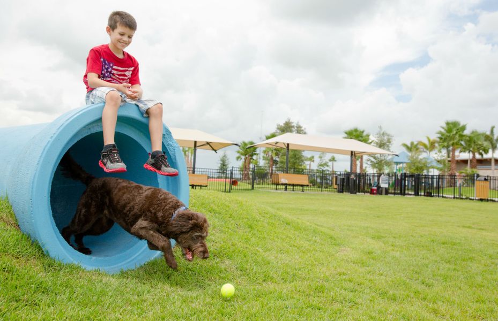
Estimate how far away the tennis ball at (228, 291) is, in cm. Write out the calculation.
Opposite edges: (227, 283), (227, 298)
Physical size ≈ 15.5 cm
Apparent size = 298 - 283 = 15 px
Focal length ≈ 350 px
Distance from the camera = focal length × physical size / apparent size = 350 × 15.5 / 15 = 361.7 cm
